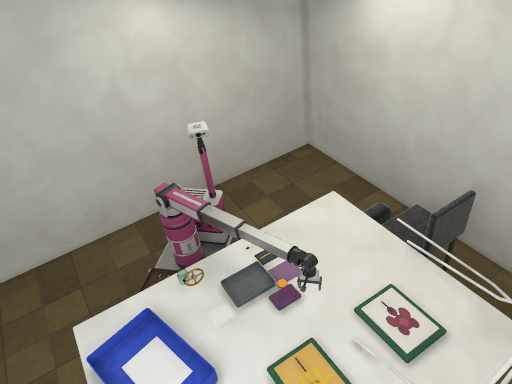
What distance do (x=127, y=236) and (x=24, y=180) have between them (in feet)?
3.38

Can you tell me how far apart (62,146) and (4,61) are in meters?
0.74

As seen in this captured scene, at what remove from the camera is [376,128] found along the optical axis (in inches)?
141.10

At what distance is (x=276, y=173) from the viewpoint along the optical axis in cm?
430.2

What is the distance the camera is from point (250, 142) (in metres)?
4.22

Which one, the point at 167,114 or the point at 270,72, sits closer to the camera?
the point at 167,114

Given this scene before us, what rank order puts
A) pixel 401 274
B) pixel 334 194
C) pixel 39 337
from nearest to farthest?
1. pixel 401 274
2. pixel 334 194
3. pixel 39 337

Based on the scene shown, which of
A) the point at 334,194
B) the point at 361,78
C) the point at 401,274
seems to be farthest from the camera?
the point at 361,78

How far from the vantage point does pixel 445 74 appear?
2751mm

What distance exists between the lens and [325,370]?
179.4cm

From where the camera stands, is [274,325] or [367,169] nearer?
[274,325]

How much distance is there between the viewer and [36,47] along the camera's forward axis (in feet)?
9.03

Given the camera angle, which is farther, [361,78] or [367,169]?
[367,169]

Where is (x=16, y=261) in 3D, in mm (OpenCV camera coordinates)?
(-2135, 620, 3461)

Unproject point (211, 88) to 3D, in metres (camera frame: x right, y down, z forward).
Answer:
(-0.418, -0.973, 3.649)

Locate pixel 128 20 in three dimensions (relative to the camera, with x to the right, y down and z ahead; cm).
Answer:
(-98.0, -131.8, 298.4)

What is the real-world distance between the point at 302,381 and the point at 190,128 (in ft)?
5.32

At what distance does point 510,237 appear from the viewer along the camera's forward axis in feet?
9.34

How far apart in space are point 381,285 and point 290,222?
2.405ft

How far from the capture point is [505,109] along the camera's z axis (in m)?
2.49

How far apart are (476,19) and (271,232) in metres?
1.85

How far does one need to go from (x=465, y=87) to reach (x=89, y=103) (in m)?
2.82

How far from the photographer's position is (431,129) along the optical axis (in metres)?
3.05
